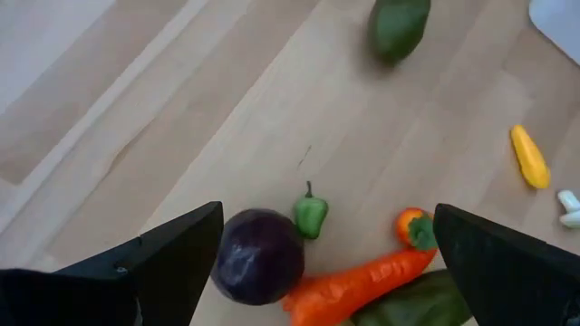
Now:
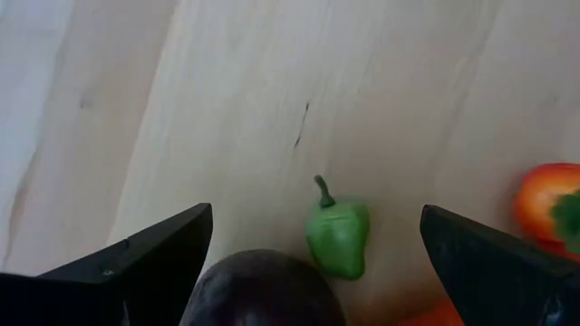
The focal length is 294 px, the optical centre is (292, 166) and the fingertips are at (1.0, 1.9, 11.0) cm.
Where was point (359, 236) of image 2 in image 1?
[321, 216]
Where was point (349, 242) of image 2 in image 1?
[316, 217]
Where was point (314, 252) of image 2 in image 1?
[297, 218]
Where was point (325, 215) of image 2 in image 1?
[308, 200]
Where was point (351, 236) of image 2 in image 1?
[317, 215]
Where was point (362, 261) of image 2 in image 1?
[319, 230]
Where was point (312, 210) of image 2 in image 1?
[300, 197]
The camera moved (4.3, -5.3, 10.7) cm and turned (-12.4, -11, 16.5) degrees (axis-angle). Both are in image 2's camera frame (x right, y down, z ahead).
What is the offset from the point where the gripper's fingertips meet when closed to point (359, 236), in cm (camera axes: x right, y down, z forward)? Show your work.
Same point in image 1: (321, 216)
Lens distortion: small
Corrected for the turn = (321, 216) rotated by (12.4, 11, -16.5) degrees = (383, 134)
Parallax in y = 134 - 236 = -102 px
Pixels from centre = 134 - 166 = -32 px
Depth = (focal length × move down - pixels from centre × move ahead) / parallax = (294 × (-5.3) - (-32) × 10.7) / (-102) = (-1558.2 - (-342.4)) / (-102) = -1215.8 / (-102) = 11.9 cm
Right of the camera = (x - centre x) × depth / focal length = (359 - 292) × 11.9 / 294 = 2.7 cm
Down from the camera = (y - centre y) × depth / focal length = (236 - 166) × 11.9 / 294 = 2.8 cm
From the fingertips = (right, down, depth) - fingertips = (2.7, 2.8, 11.9) - (1.0, 1.9, 11.0) = (1.7, 0.9, 0.9) cm
Between the fingers? maybe
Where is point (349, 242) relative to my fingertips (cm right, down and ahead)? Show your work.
Same point in image 1: (316, 217)
Lens distortion: small
Corrected for the turn = (316, 217) rotated by (12.4, 11, -16.5) degrees = (378, 137)
Parallax in y = 137 - 242 = -105 px
Pixels from centre = 137 - 166 = -29 px
Depth = (focal length × move down - pixels from centre × move ahead) / parallax = (294 × (-5.3) - (-29) × 10.7) / (-105) = (-1558.2 - (-310.3)) / (-105) = -1247.9 / (-105) = 11.9 cm
Right of the camera = (x - centre x) × depth / focal length = (349 - 292) × 11.9 / 294 = 2.3 cm
Down from the camera = (y - centre y) × depth / focal length = (242 - 166) × 11.9 / 294 = 3.1 cm
From the fingertips = (right, down, depth) - fingertips = (2.3, 3.1, 11.9) - (1.0, 1.9, 11.0) = (1.3, 1.2, 0.9) cm
Between the fingers? maybe
